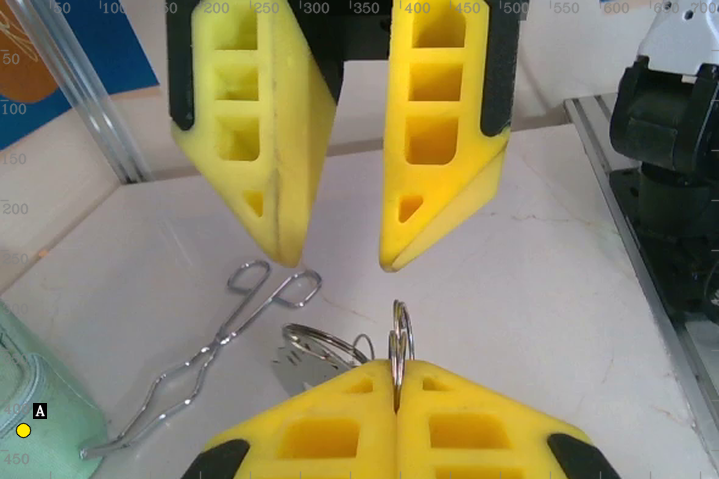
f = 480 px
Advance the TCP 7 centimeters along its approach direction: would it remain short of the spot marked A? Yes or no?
Yes.
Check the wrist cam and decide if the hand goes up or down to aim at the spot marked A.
Shift down, then it points at the spot marked A.
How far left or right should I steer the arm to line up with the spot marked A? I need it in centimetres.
It's 23.1 centimeters left.
